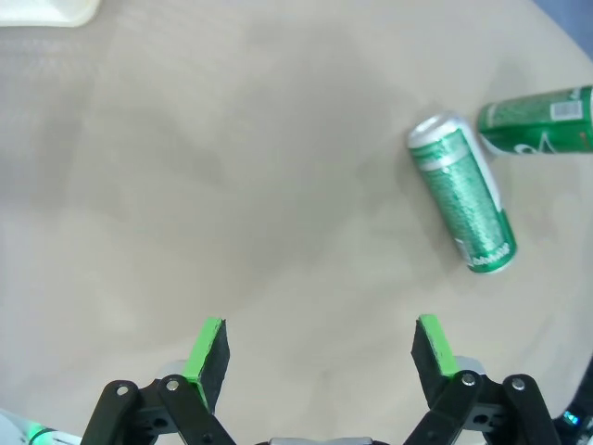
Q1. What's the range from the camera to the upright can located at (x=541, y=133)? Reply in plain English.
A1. I'd estimate 20.4 centimeters.

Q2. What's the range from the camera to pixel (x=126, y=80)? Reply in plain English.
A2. I'd estimate 20.7 centimeters.

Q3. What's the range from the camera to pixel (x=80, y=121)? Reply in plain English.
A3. I'd estimate 20.3 centimeters.

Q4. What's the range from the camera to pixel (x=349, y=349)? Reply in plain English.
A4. I'd estimate 27.7 centimeters.

